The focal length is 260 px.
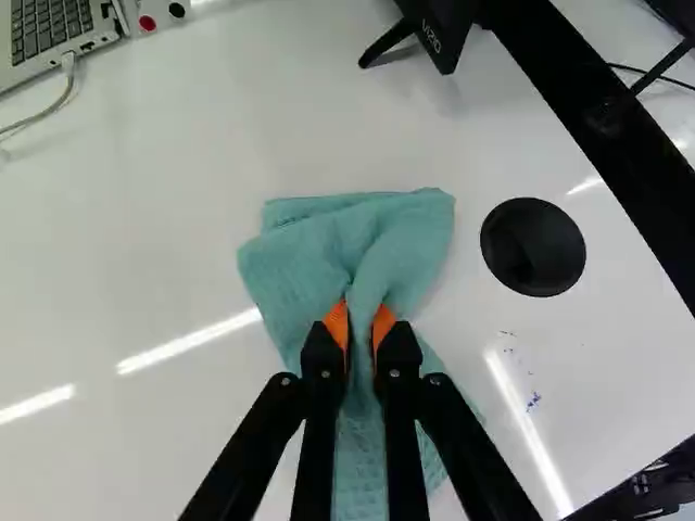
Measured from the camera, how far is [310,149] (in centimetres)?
24.5

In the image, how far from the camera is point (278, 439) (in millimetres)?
114

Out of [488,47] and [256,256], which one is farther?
[488,47]

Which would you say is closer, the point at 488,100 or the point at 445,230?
the point at 445,230

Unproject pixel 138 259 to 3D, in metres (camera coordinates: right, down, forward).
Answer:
(-0.186, -0.009, 0.219)

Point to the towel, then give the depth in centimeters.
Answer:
(326, 255), 19.8 centimeters

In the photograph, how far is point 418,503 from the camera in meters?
0.079

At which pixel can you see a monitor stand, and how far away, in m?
(425,38), 0.215 m

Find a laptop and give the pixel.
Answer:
(53, 34)

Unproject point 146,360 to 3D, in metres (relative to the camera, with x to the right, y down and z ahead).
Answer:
(-0.165, 0.070, 0.200)

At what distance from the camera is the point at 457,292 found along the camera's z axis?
21.2 centimetres

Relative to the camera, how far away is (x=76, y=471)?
0.596ft

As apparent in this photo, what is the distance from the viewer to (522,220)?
0.225 meters

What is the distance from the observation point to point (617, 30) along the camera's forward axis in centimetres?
26.9

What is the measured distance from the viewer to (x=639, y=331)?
0.666 feet

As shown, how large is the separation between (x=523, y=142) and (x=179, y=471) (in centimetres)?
39.4

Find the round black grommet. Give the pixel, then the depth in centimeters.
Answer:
[533, 246], 22.0 centimeters

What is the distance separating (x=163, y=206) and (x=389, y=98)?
236mm

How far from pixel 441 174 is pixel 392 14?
0.674 feet

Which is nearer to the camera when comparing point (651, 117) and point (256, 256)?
point (256, 256)

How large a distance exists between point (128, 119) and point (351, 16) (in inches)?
10.19
